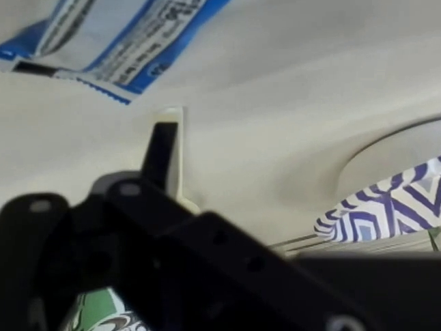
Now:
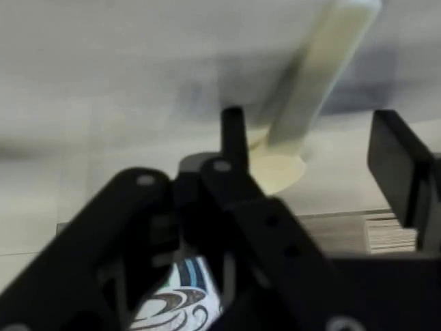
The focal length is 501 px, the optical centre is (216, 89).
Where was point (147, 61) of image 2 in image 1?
[70, 154]
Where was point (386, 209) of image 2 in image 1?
[298, 238]
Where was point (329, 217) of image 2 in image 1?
hidden
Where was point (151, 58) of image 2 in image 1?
[72, 152]
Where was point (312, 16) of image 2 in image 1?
[151, 119]
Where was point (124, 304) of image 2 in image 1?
on the gripper
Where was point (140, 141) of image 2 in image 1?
hidden
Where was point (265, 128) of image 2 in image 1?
hidden
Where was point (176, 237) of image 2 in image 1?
on the gripper
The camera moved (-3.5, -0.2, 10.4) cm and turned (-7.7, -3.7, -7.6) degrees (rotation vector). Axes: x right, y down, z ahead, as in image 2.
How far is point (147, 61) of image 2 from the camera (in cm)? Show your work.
Match in image 1: (70, 154)
Lens distortion: small
With the camera's turn undone = (70, 154) rotated by (7.7, 3.7, 7.6) degrees = (102, 69)
Parallax in x = 102 - 147 = -45 px
Pixels from centre = 102 - 216 = -114 px
Depth = (focal length * move right - pixels from centre * move ahead) / parallax = (501 * (-3.5) - (-114) * 10.4) / (-45) = (-1753.5 - (-1185.6)) / (-45) = -567.9 / (-45) = 12.6 cm
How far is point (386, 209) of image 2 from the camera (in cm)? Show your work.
Match in image 1: (298, 238)
Lens distortion: small
With the camera's turn undone = (298, 238) rotated by (7.7, 3.7, 7.6) degrees = (313, 180)
Parallax in x = 313 - 386 = -73 px
Pixels from centre = 313 - 216 = 97 px
Depth = (focal length * move right - pixels from centre * move ahead) / parallax = (501 * (-3.5) - 97 * 10.4) / (-73) = (-1753.5 - 1008.8) / (-73) = -2762.3 / (-73) = 37.8 cm
